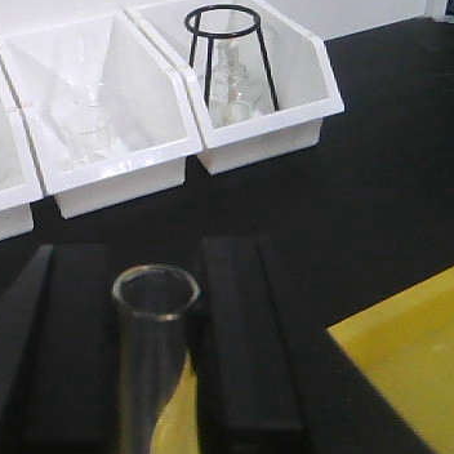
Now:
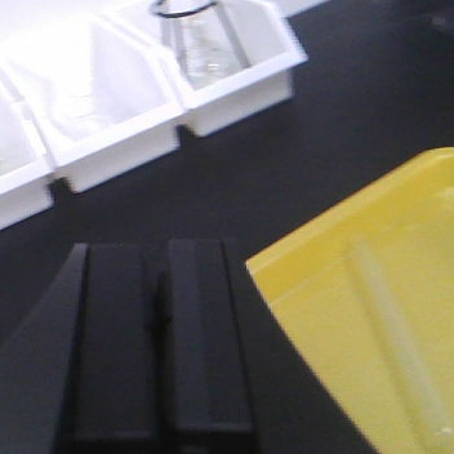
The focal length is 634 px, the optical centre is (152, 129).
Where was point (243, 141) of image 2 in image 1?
[259, 190]
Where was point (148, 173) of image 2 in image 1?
[148, 209]
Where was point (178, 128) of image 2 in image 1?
[188, 158]
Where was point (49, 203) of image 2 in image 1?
[32, 225]
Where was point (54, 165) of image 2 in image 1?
[44, 192]
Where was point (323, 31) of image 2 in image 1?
[361, 70]
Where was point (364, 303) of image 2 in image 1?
hidden
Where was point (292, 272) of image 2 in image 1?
hidden
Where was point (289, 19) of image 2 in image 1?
[325, 45]
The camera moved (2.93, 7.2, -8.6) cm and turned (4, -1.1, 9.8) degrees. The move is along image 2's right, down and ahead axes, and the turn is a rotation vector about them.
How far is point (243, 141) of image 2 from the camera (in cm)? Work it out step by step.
In image 1: (259, 190)
Lens distortion: small
Without the rotation = (259, 190) rotated by (-4, 1.1, -9.8) degrees = (285, 215)
Disparity in y = 215 - 141 = 74 px
Pixels from centre = 215 - 129 = 86 px
Depth = (focal length × move down - pixels from centre × move ahead) / disparity = (634 × 7.2 - 86 × (-8.6)) / 74 = (4564.8 - (-739.6)) / 74 = 5304.4 / 74 = 71.7 cm
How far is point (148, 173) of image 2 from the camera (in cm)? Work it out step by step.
In image 1: (148, 209)
Lens distortion: small
Without the rotation = (148, 209) rotated by (-4, 1.1, -9.8) degrees = (178, 253)
Disparity in y = 253 - 173 = 80 px
Pixels from centre = 253 - 129 = 124 px
Depth = (focal length × move down - pixels from centre × move ahead) / disparity = (634 × 7.2 - 124 × (-8.6)) / 80 = (4564.8 - (-1066.4)) / 80 = 5631.2 / 80 = 70.4 cm
